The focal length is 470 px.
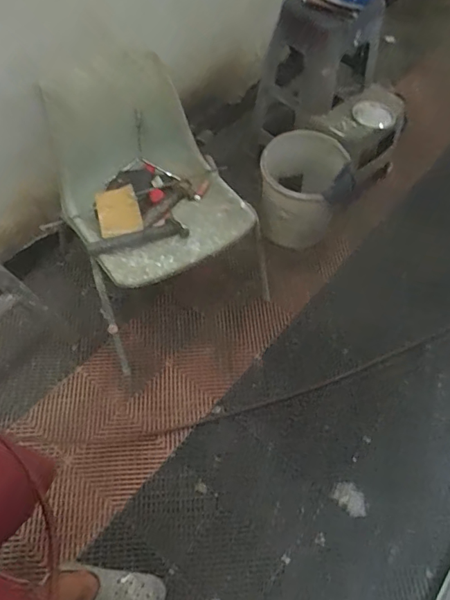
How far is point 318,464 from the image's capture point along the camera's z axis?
1.35m

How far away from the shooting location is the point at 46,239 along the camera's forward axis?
173.1 cm

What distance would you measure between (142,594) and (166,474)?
290 millimetres

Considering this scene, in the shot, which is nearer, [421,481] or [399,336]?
[421,481]

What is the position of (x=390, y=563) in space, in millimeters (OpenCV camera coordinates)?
(415, 662, 1183)

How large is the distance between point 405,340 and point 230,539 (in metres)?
0.81

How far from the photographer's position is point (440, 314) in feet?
5.33

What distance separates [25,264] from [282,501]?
1.19 m

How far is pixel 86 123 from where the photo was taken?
4.271ft

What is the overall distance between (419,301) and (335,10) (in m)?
0.99

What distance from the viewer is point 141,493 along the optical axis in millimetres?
1270

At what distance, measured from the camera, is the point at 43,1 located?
1211 millimetres

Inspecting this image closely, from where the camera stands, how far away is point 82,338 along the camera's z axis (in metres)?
1.49

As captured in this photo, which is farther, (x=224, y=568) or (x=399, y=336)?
(x=399, y=336)

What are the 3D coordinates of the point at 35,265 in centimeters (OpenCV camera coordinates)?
(-68.9, -12.7, 171.3)

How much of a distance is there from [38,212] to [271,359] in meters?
1.02

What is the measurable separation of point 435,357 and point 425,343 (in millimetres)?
54

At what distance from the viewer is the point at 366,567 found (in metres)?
1.18

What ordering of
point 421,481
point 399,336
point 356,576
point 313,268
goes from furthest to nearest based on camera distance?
point 313,268, point 399,336, point 421,481, point 356,576

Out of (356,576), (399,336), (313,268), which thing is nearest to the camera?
(356,576)

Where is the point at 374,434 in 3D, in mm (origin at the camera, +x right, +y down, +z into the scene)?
(448, 400, 1408)

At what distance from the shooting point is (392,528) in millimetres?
1243

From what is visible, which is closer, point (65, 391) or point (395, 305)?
point (65, 391)
